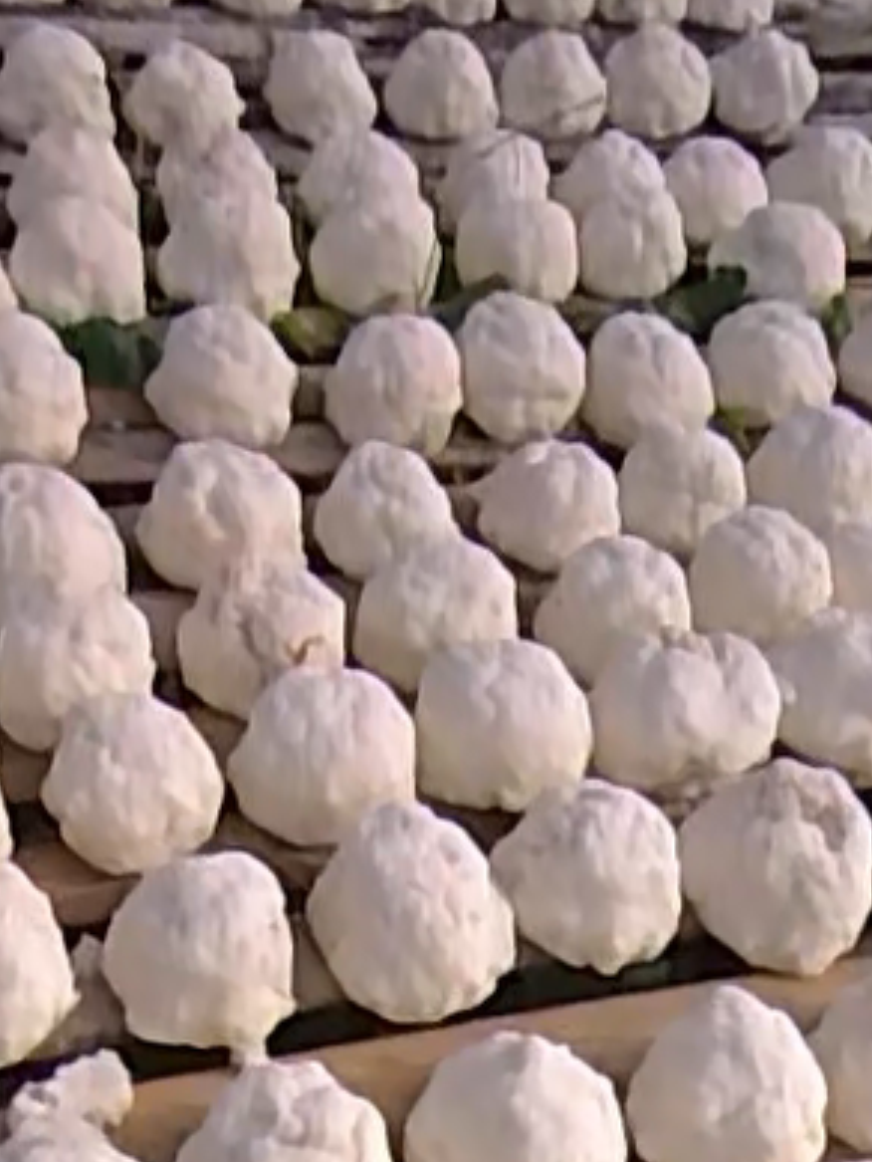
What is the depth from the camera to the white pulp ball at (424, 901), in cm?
64.6
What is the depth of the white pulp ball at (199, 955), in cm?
62.5
